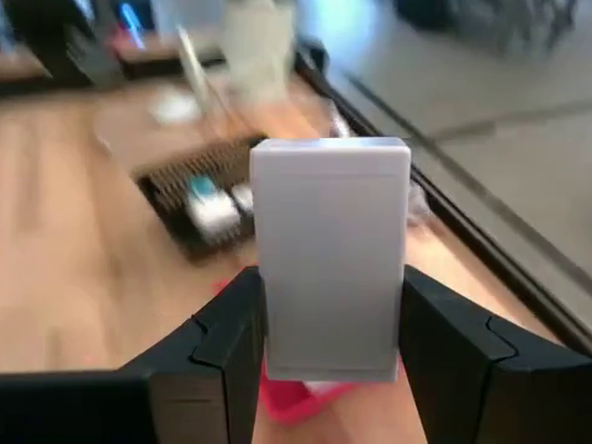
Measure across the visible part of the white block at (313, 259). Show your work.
Real span ≈ 3.4 cm
Edge pixels: (260, 259), (403, 259)
Span in the image = 403 − 260 = 143 px
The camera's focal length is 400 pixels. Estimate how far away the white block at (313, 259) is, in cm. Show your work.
Depth = focal length × real span ÷ span in the image = 400 × 3.4 ÷ 143 = 9.5 cm
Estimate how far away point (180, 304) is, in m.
0.360
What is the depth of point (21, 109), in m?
0.565
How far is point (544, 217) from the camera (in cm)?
173.7
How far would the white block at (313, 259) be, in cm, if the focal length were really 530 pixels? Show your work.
Depth = focal length × real span ÷ span in the image = 530 × 3.4 ÷ 143 = 12.6 cm
